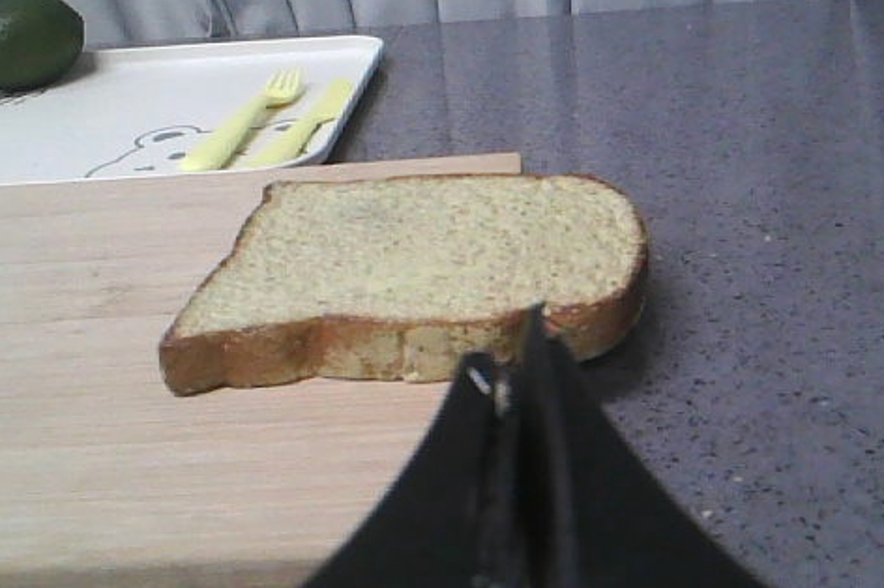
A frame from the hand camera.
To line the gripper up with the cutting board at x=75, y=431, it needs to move 12 centimeters to the left.
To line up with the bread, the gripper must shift left.
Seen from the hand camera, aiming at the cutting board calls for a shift down.
